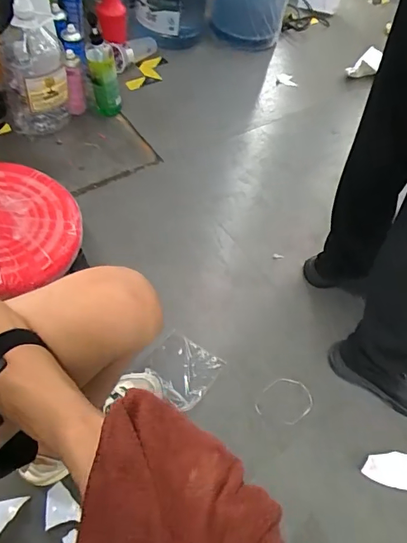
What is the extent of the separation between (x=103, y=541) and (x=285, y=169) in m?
1.160

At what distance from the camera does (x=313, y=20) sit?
1.749 m

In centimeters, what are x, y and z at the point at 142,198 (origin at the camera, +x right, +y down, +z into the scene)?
(-15.8, -18.8, 114.4)

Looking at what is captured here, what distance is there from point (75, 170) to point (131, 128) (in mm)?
245

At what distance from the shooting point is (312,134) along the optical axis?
139.2 cm

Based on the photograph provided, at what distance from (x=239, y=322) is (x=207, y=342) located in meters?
0.086

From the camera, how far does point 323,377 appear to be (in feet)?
3.090

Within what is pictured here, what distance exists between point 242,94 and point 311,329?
0.912 m

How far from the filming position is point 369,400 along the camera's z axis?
914mm

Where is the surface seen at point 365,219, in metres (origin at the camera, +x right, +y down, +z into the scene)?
(0.360, -0.115, 0.983)

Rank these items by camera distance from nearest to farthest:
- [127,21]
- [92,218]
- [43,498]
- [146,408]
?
[146,408] → [43,498] → [92,218] → [127,21]

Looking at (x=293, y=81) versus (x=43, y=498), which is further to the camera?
(x=293, y=81)

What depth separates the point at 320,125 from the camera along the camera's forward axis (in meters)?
1.415

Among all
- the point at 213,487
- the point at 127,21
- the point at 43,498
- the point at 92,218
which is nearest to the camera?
the point at 213,487

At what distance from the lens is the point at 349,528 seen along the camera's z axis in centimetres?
78.8

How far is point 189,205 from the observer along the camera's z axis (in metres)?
1.151

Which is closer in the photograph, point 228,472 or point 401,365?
point 228,472

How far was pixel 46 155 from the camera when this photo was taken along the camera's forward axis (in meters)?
1.216

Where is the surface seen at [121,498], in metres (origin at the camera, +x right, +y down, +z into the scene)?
(-0.047, 0.130, 0.258)

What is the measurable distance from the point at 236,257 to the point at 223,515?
882 mm

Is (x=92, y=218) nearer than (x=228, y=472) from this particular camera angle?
No

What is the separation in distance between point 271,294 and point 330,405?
0.917 feet

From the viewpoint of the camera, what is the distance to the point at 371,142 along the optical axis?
873 mm
